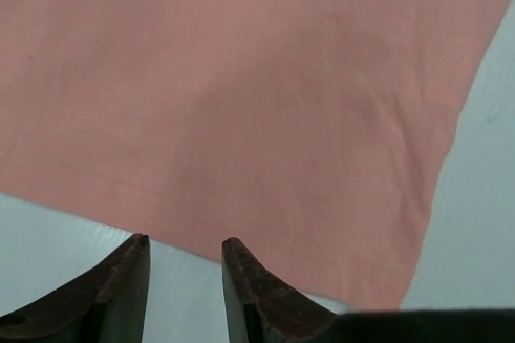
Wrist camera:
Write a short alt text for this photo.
Dark gripper fingers near the edge of a pinkish cloth spread on a pale surface.
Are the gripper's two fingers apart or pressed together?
The two fingers are apart, with a gap between their tips.
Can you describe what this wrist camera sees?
A piece of pinkish fabric lies across a pale blue-grey surface, with one of its corners pointing toward the bottom of the view. Two dark gripper fingers reach in from the bottom edge, near the edge of the fabric.
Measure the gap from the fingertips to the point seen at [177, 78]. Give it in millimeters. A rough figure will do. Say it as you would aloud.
ninety-seven millimetres
